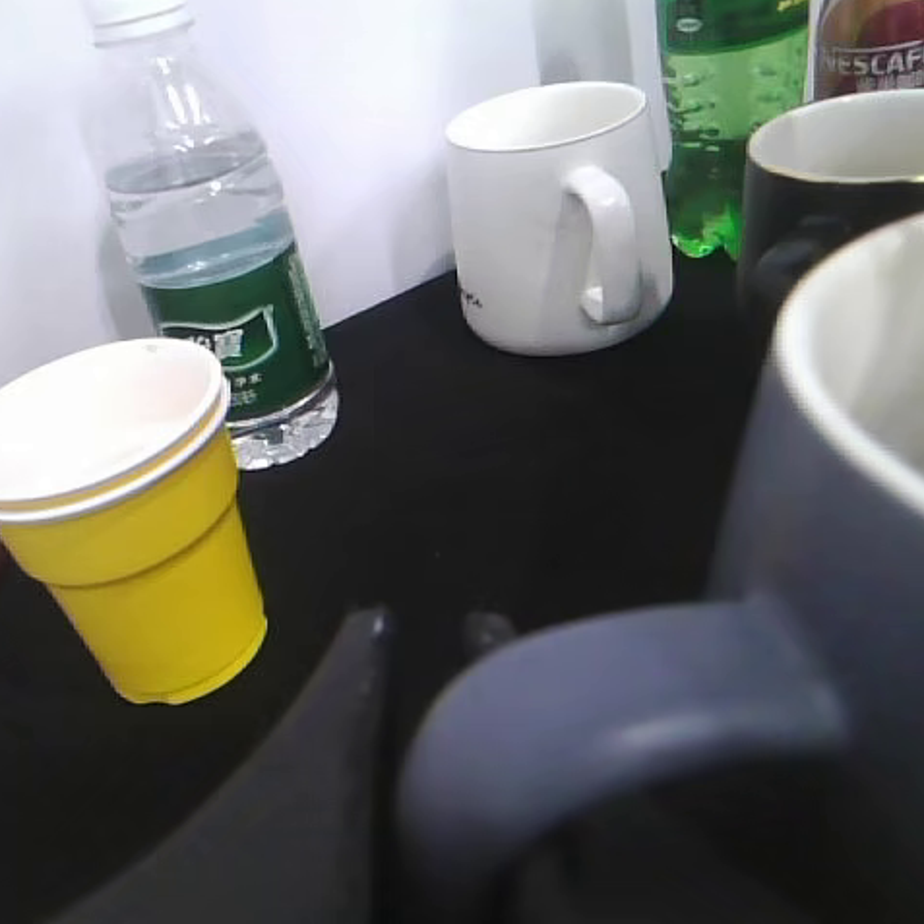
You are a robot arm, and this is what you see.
<question>Width of the white mug please.</question>
<answer>8.7 cm</answer>
<question>I want to know how far the green soda bottle at (729,93) is from the white mug at (554,219).</question>
<answer>10.9 cm</answer>
